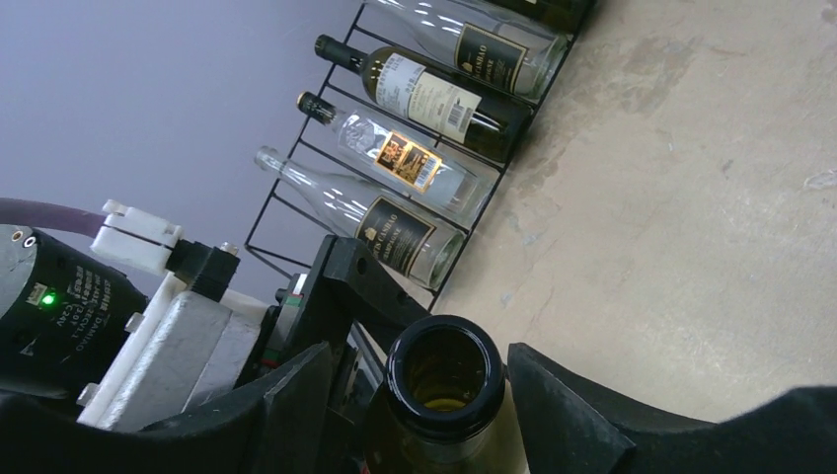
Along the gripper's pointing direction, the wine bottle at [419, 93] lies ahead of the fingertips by 403 millimeters.
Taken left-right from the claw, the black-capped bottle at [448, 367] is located 9 millimeters to the right.
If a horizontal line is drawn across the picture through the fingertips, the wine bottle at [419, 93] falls above it.
